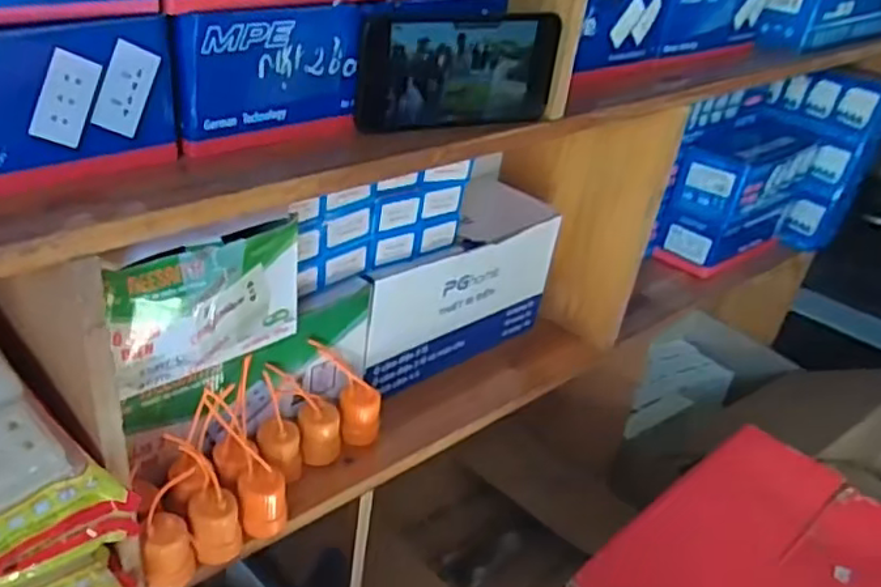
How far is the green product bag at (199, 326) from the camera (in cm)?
55.0
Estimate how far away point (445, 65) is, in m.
0.547
